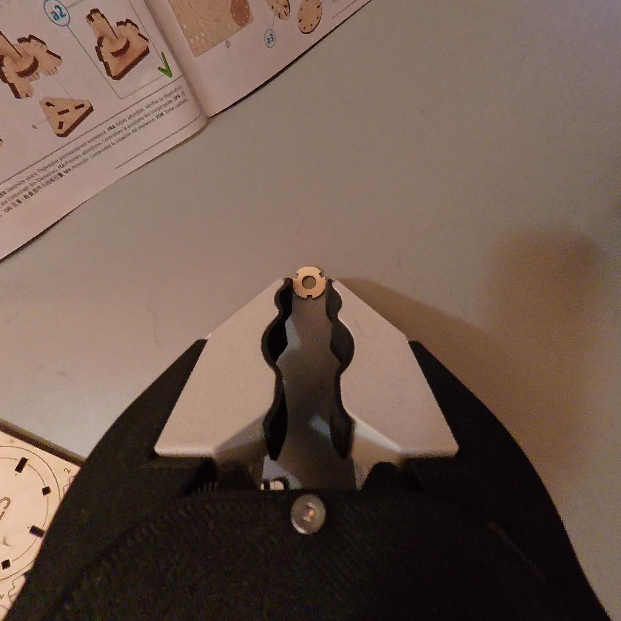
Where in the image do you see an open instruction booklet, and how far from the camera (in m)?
(78, 60), 0.127 m

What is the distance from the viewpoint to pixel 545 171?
6.77 inches

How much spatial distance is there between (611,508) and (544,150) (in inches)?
7.61

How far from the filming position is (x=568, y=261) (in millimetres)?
161

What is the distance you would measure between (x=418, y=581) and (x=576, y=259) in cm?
19.0

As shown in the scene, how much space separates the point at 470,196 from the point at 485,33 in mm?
118

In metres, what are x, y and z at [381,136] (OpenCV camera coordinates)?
(0.042, -0.103, 0.174)

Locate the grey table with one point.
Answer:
(455,154)

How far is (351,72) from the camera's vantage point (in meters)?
0.182

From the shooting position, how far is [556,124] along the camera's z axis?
17.9cm

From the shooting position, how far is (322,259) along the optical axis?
15.8cm

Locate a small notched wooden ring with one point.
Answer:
[307, 283]

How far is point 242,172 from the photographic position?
16.7 cm

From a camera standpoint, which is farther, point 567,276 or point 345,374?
point 567,276

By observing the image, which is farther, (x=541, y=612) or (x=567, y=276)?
(x=567, y=276)

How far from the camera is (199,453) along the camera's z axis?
63mm

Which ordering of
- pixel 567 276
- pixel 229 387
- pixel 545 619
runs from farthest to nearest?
pixel 567 276 > pixel 229 387 > pixel 545 619

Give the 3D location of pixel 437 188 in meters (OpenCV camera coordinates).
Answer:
(0.073, -0.070, 0.168)

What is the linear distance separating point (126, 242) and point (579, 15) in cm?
32.2

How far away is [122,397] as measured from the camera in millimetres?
140
